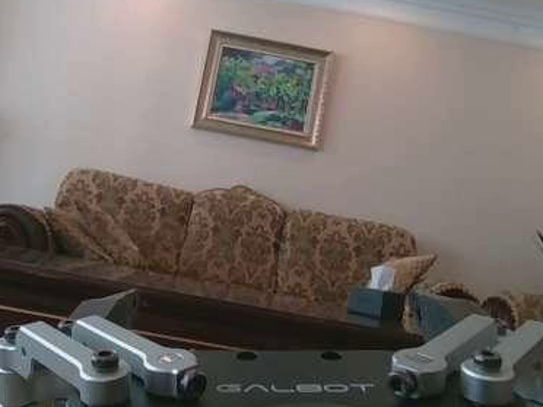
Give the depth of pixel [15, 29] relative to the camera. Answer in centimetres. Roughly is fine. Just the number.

344

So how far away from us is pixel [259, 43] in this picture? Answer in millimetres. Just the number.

3544

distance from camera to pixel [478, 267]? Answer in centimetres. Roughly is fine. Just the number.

352

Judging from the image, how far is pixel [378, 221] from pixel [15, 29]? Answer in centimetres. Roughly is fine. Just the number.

255

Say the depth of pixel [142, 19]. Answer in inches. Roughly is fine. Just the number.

138

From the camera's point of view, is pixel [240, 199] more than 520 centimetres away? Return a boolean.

false

